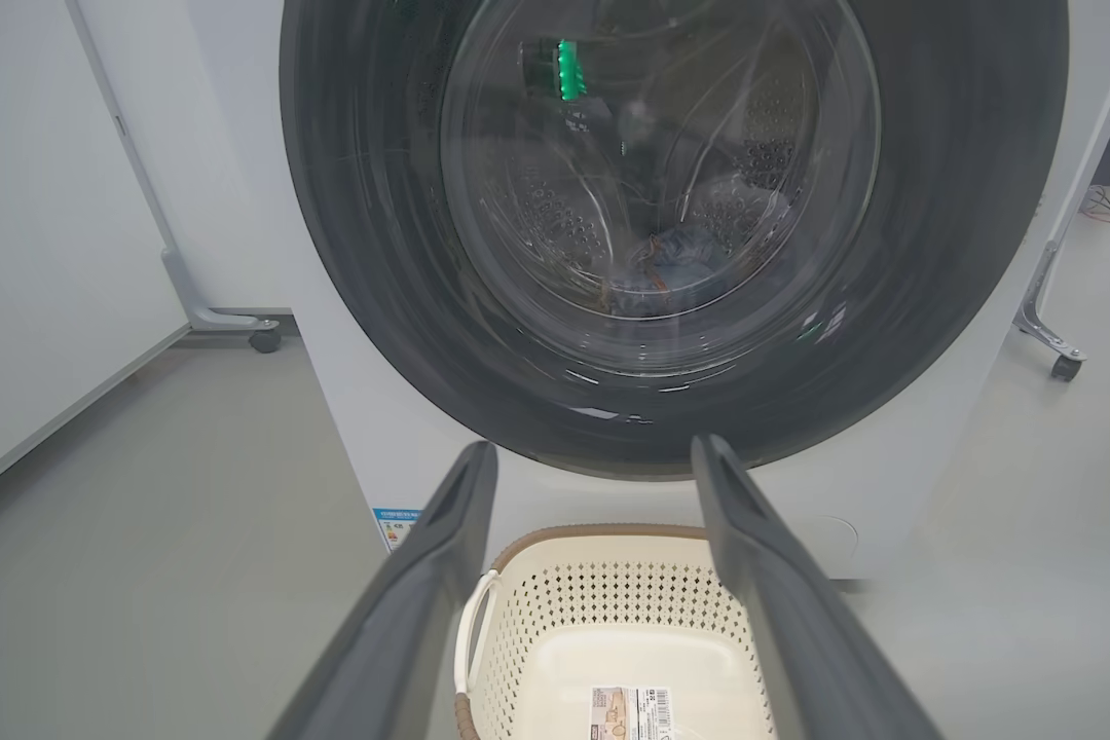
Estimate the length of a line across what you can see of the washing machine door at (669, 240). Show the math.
Actual size ≈ 48.8 cm
Endpoints: (312, 240), (1021, 240)
Apparent size = 1021 − 312 = 709 px
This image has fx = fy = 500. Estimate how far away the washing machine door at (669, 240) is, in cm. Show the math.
Distance from the camera = focal length × actual size / apparent size = 500 × 48.8 / 709 = 34.4 cm
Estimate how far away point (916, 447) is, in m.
0.468
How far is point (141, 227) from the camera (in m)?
0.885
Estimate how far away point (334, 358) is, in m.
0.441
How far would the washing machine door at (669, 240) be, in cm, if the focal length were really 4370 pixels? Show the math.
Distance from the camera = focal length × actual size / apparent size = 4370 × 48.8 / 709 = 300.8 cm
